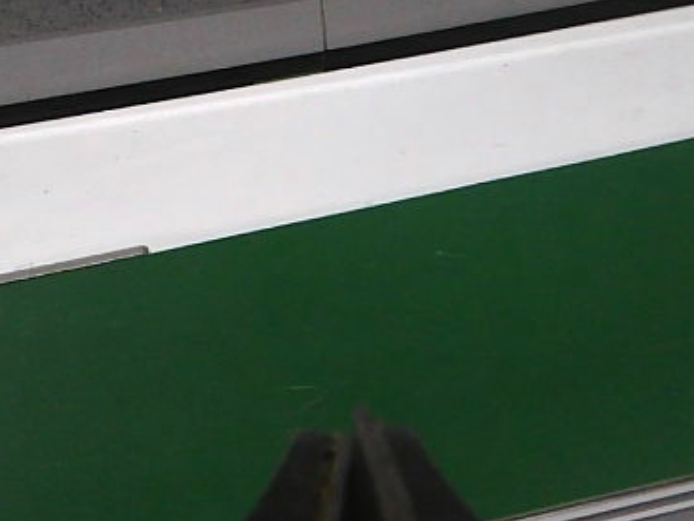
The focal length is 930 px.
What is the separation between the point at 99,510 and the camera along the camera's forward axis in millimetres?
313

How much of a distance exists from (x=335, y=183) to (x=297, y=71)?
0.329 feet

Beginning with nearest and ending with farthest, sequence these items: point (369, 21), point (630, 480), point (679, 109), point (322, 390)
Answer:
point (630, 480) → point (322, 390) → point (679, 109) → point (369, 21)

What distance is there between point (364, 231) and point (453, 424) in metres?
0.098

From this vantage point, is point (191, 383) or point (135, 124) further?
point (135, 124)

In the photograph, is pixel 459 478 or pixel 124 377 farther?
pixel 124 377

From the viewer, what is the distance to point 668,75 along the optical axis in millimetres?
540

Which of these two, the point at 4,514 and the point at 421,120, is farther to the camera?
the point at 421,120

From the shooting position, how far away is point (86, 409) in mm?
340

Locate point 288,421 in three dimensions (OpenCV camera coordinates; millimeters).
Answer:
(-21, 57, 331)

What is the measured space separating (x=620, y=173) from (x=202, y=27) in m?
0.259

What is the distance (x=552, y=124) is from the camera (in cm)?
52.0

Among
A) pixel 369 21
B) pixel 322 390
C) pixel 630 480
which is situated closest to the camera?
pixel 630 480

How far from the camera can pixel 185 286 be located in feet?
1.229

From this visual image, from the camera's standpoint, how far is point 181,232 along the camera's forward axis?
0.486 meters

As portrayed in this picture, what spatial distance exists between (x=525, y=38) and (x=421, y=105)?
87 mm

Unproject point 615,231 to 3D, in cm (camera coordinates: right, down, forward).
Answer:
(10.8, -1.2, 37.7)

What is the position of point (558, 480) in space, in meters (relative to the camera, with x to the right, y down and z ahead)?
(0.070, 0.073, 0.308)

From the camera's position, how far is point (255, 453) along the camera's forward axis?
0.324 metres

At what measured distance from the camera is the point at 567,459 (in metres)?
0.313

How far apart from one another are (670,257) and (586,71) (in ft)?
0.698

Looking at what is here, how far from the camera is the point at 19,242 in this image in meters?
0.490

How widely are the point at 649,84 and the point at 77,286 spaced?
0.341 metres
